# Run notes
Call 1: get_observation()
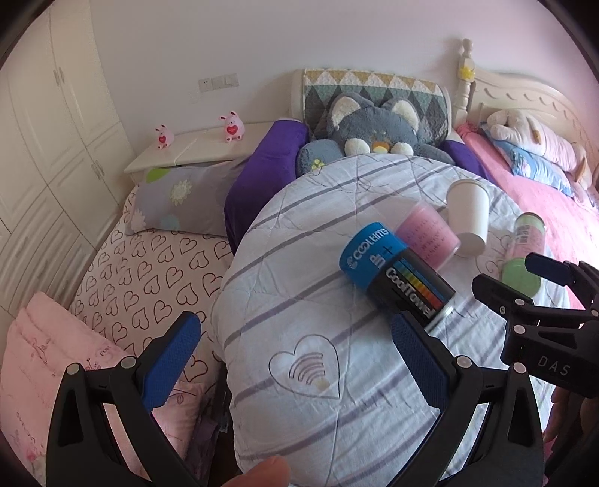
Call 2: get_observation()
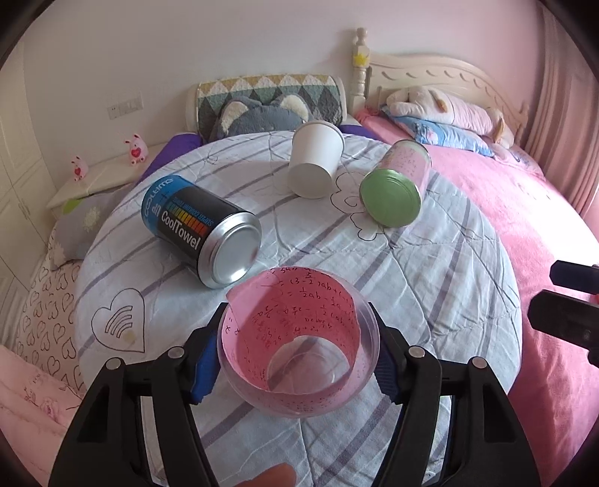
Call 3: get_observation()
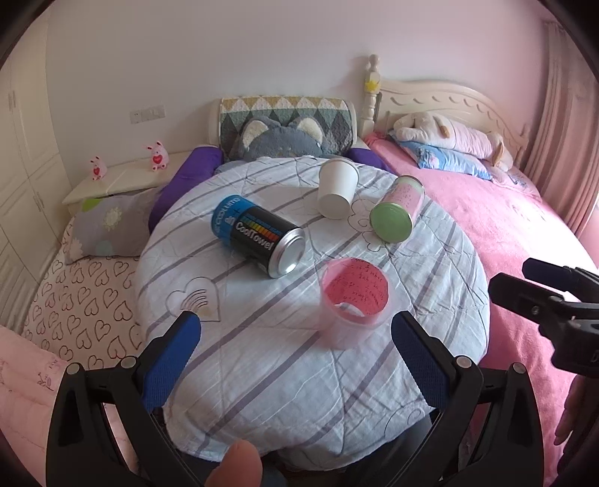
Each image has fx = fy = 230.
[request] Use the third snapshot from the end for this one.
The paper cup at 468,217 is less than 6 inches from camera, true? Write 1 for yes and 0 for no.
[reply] 0
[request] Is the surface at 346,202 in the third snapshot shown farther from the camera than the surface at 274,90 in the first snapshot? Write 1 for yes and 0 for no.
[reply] 0
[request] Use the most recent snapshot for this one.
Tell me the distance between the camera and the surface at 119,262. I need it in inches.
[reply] 31.9
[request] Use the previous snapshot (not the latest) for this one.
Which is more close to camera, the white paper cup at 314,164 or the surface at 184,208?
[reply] surface at 184,208
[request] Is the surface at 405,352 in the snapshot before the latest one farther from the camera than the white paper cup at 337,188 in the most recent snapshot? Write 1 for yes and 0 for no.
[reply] 0
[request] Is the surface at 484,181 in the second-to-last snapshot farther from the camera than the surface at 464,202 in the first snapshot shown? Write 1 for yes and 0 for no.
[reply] 1
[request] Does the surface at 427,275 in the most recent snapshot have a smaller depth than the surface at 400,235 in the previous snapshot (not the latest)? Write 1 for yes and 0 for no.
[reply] 0
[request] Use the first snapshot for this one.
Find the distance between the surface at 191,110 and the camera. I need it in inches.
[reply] 45.9
